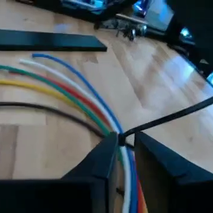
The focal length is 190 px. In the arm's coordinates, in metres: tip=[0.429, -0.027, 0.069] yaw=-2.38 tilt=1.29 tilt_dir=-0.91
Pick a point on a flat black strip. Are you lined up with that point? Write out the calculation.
Flat black strip: pixel (9, 38)
Going straight down, the gripper lands at: (96, 203)
Error right in the image: about -0.154 m
Error up in the image: about 0.219 m
Image right, in the arm's axes = (cos(yaw), sin(yaw)) = (cos(-2.38), sin(-2.38)) = (-0.724, -0.690)
Image up, in the arm's axes = (-sin(yaw), cos(yaw)) = (0.690, -0.724)
Move = error right * image right + error up * image up = -0.154 * (-0.724, -0.690) + 0.219 * (0.690, -0.724) = (0.263, -0.052) m
Target = tip + move = (0.429, -0.027) + (0.263, -0.052) = (0.692, -0.079) m
Distance to move = sqrt(0.263^2 + (-0.052)^2) = 0.268 m
Lined up (within 0.02 m)? 0.268 >= 0.02, so no
